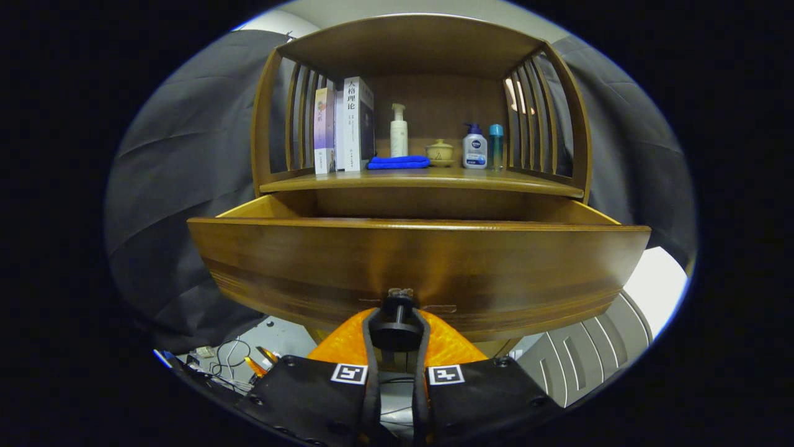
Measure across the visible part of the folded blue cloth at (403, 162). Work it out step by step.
Actual size ≈ 13.3 cm
Edges: (368, 163), (430, 162)
Apparent size = √((430 − 368)² + (163 − 162)²) = 62 px
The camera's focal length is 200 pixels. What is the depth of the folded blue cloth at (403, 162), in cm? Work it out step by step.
Depth = focal length × actual size / apparent size = 200 × 13.3 / 62 = 42.9 cm
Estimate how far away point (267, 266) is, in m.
0.15
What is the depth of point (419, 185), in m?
0.26
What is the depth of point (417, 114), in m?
0.50
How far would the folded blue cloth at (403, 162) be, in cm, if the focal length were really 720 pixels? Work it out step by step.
Depth = focal length × actual size / apparent size = 720 × 13.3 / 62 = 154.5 cm
